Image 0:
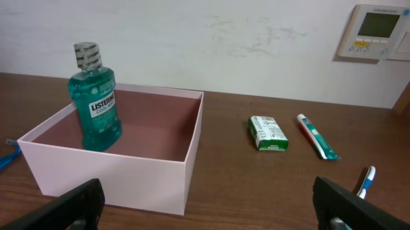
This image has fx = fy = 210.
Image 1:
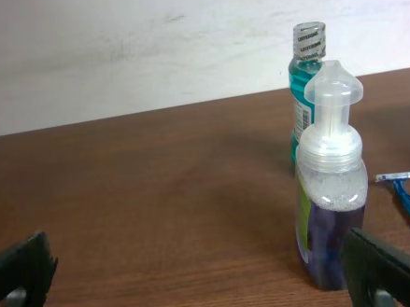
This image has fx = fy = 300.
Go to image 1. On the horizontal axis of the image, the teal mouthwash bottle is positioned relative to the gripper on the right.
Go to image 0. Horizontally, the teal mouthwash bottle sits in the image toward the left.
